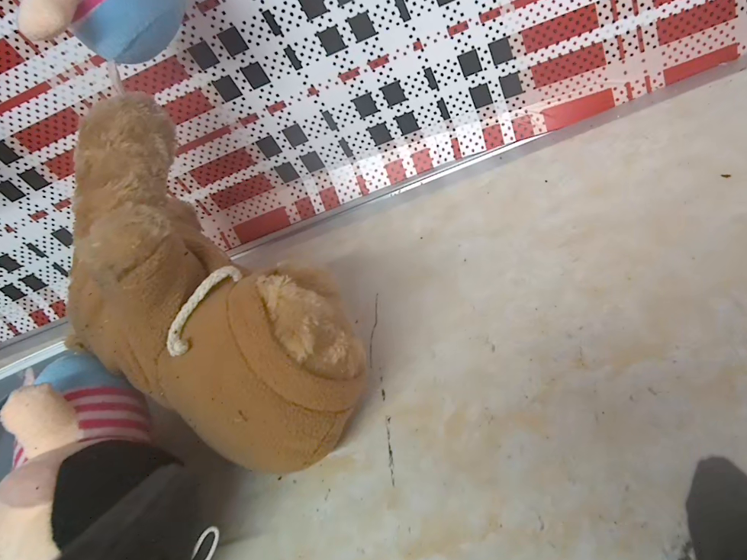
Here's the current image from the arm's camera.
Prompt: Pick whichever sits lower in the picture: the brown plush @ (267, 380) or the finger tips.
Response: The finger tips

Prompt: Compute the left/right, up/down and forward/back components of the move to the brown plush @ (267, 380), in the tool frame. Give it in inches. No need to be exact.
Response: Left: 4 inches, then down: 4 inches, then forward: 6 inches

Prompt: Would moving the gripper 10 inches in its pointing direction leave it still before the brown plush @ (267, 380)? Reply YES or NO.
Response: NO

